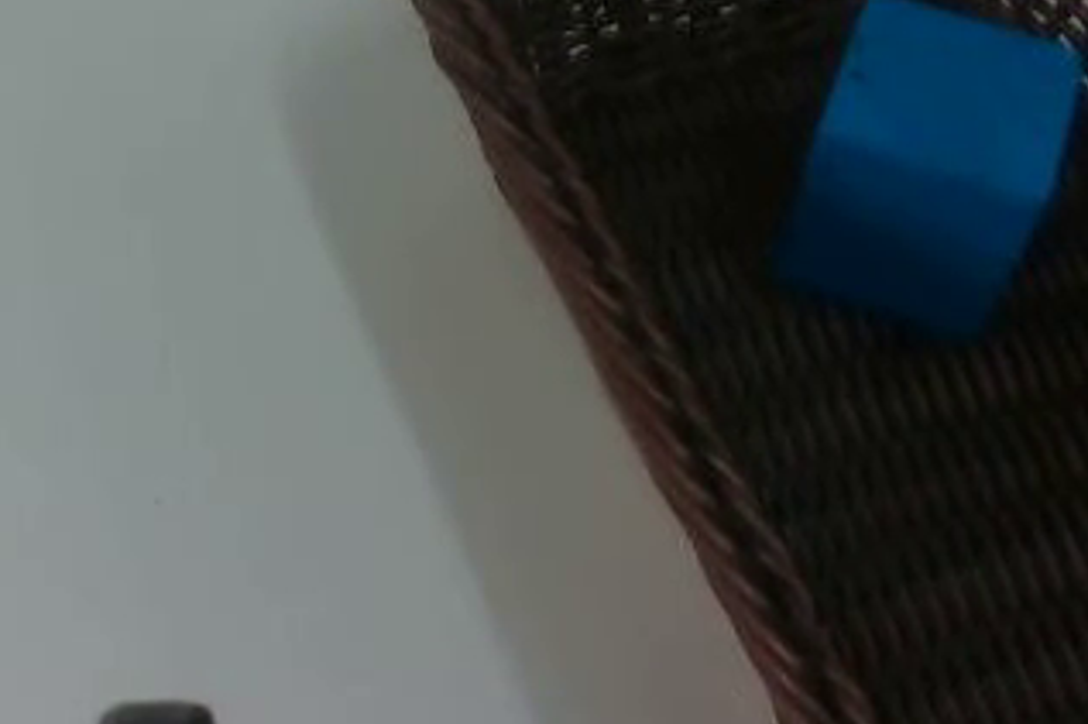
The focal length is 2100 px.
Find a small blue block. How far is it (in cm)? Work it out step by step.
Pixel: (945, 125)
Endpoints: (884, 315), (982, 22)
Span in pixels = √((982 - 884)² + (315 - 22)²) = 309 px
True span ≈ 7.0 cm
Depth = focal length × true span / span in pixels = 2100 × 7.0 / 309 = 47.6 cm
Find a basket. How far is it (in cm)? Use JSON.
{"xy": [1038, 571], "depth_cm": 45.2}
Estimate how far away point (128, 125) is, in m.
0.547
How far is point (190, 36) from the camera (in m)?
0.569
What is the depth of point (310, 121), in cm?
54.9
